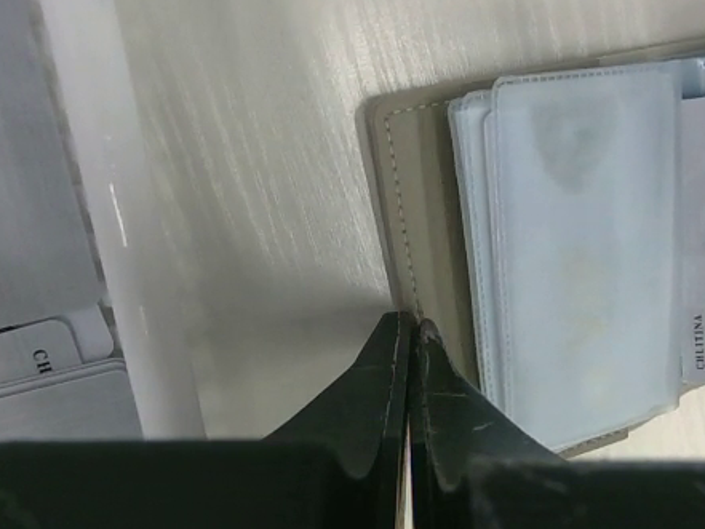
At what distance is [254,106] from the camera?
13.1cm

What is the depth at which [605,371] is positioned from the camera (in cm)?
16.2

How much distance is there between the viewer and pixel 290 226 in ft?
0.454

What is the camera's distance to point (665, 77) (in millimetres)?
147

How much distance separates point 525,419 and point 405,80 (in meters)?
0.090

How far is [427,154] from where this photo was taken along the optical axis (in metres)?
0.140

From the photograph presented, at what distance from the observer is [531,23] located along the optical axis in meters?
0.145

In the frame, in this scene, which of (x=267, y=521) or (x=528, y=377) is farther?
(x=528, y=377)

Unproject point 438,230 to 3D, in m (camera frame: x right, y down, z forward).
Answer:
(0.020, -0.008, 0.145)

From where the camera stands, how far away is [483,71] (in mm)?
144

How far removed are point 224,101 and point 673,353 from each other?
13.5cm

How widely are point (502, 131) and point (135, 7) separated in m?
0.078

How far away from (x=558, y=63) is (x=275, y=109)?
7.1cm

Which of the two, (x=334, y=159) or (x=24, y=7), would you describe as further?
(x=334, y=159)

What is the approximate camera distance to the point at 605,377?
0.533 feet

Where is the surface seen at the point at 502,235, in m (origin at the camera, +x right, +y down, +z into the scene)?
(0.035, -0.007, 0.143)

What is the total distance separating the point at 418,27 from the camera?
0.137 meters

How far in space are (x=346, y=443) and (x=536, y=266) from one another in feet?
0.285

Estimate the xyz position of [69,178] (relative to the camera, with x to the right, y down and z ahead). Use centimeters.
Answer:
(-5.2, -1.6, 11.9)

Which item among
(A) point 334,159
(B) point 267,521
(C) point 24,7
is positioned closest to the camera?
(B) point 267,521

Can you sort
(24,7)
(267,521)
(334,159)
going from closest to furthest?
(267,521) < (24,7) < (334,159)

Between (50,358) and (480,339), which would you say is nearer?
(50,358)

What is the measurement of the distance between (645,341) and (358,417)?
0.358 feet
